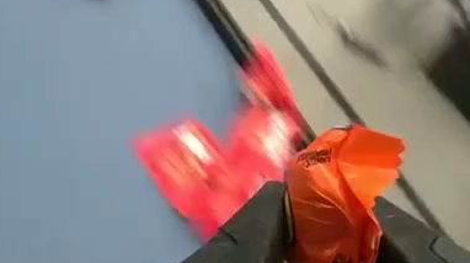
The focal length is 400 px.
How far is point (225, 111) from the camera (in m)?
0.42
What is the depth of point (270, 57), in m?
0.42
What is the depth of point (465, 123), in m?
2.27
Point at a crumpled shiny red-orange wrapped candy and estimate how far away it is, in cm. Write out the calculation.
Pixel: (337, 209)
Opposite edges: (287, 197), (377, 220)
Apparent span = √((377 − 287)² + (220 − 197)²) = 93 px
Real span ≈ 2.0 cm
Depth = focal length × real span / apparent span = 400 × 2.0 / 93 = 8.6 cm
